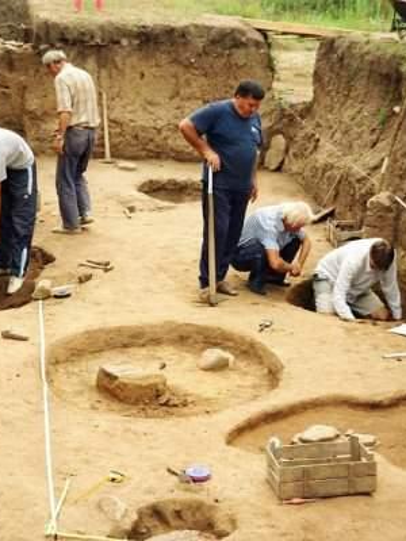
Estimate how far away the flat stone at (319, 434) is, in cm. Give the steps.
Edges: (294, 436), (340, 431)
Real span ≈ 30.7 cm
Apparent span = √((340 - 294)² + (436 - 431)²) = 46 px
Focal length ≈ 1070 px
Distance from the camera = focal length × real span / apparent span = 1070 × 30.7 / 46 = 714.1 cm
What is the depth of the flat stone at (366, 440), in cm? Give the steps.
Edges: (351, 434), (377, 440)
Real span ≈ 19.0 cm
Apparent span = √((377 - 351)² + (440 - 434)²) = 27 px
Distance from the camera = focal length × real span / apparent span = 1070 × 19.0 / 27 = 753.0 cm
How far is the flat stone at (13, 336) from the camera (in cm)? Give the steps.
Edges: (0, 333), (29, 337)
Real span ≈ 25.7 cm
Apparent span = √((29 - 0)² + (337 - 333)²) = 29 px
Distance from the camera = focal length × real span / apparent span = 1070 × 25.7 / 29 = 948.2 cm
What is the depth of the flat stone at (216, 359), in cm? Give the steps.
Edges: (198, 359), (234, 359)
Real span ≈ 31.9 cm
Apparent span = 234 - 198 = 36 px
Distance from the camera = focal length × real span / apparent span = 1070 × 31.9 / 36 = 948.1 cm
